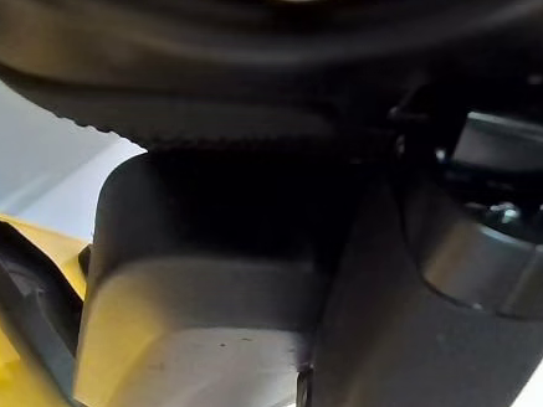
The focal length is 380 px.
The range from the camera to the spot at pixel (374,324) is 62 mm.
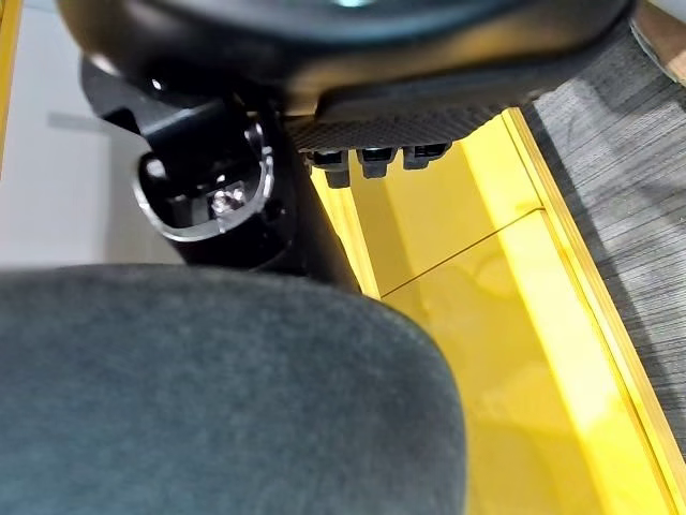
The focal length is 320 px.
The range from the camera to the spot at pixel (135,386) is 32 mm.
